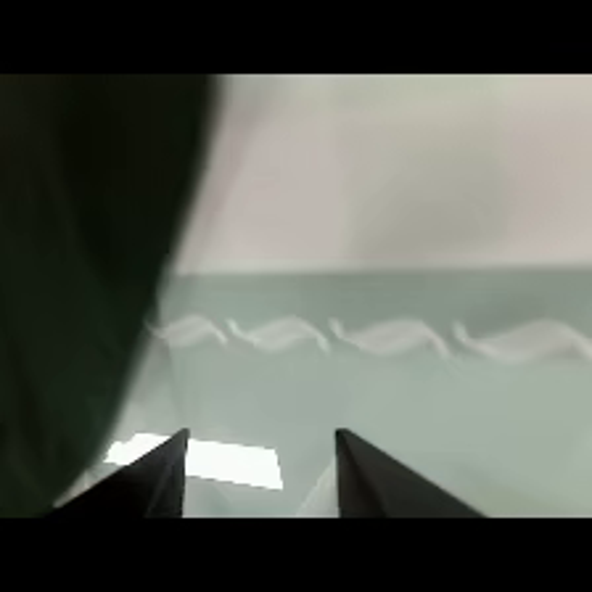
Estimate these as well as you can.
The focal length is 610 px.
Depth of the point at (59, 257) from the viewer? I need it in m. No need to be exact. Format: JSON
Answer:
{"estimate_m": 0.24}
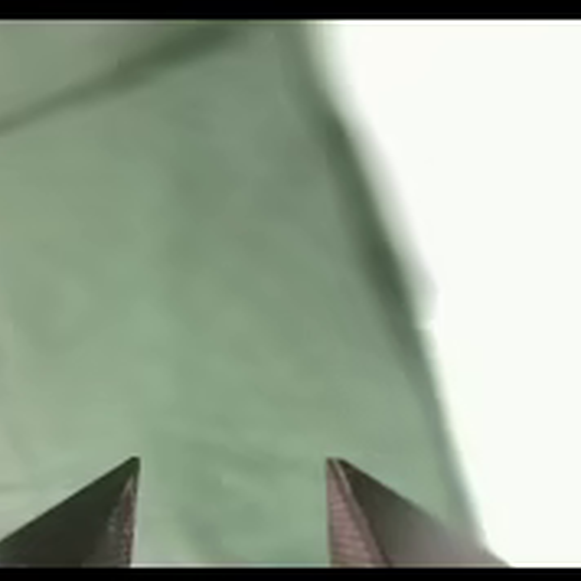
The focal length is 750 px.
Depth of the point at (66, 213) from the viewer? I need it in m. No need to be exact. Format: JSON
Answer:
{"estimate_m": 0.27}
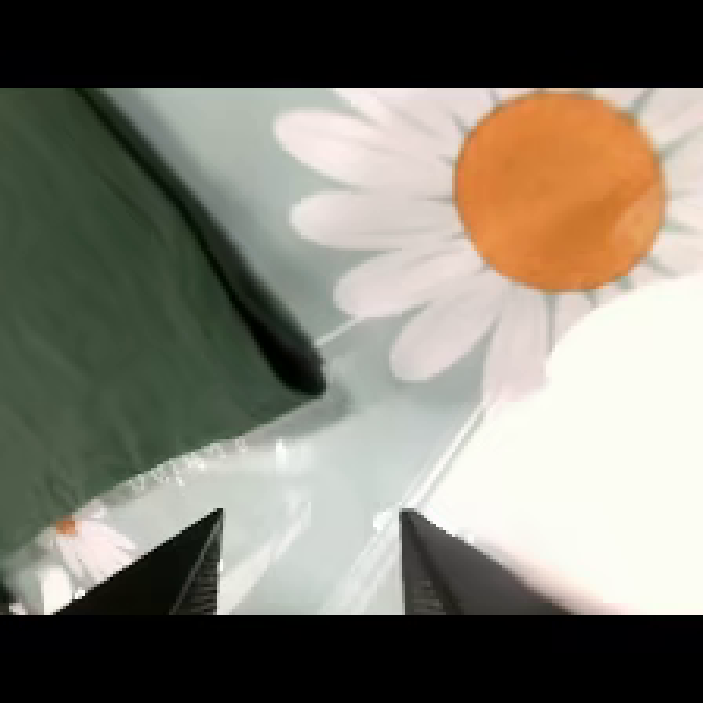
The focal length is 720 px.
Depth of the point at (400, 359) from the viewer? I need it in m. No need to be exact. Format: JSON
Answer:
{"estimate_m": 0.19}
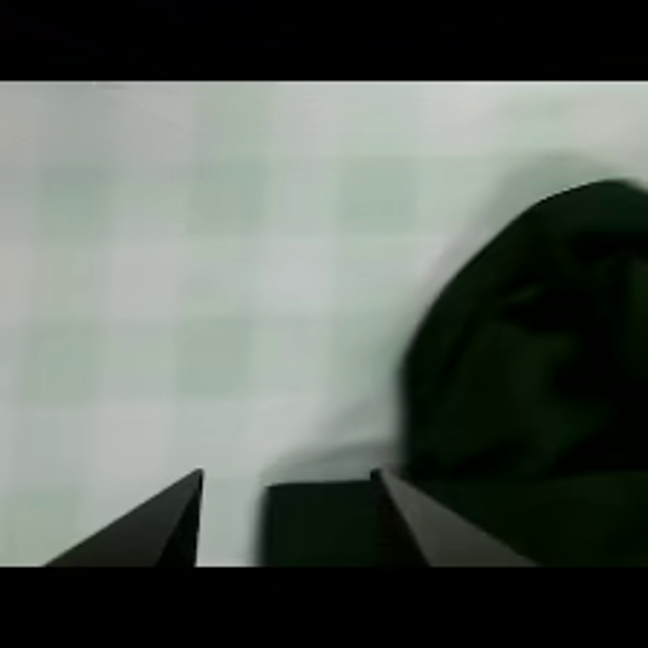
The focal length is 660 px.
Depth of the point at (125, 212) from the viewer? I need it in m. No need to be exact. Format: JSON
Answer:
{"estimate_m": 0.35}
